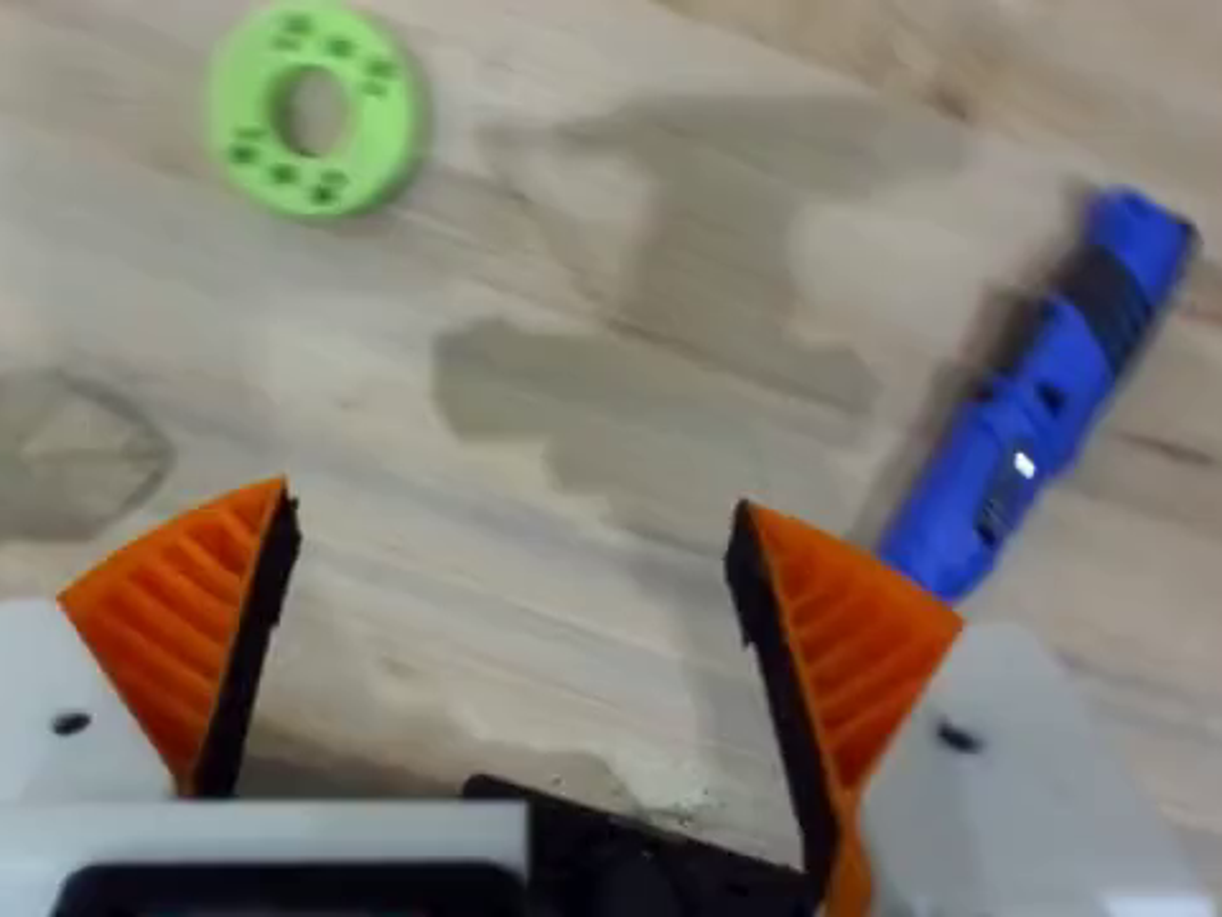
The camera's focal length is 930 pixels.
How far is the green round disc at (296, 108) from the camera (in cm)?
39.7
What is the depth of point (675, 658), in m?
0.479
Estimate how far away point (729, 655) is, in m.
0.477
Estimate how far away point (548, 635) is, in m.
0.478
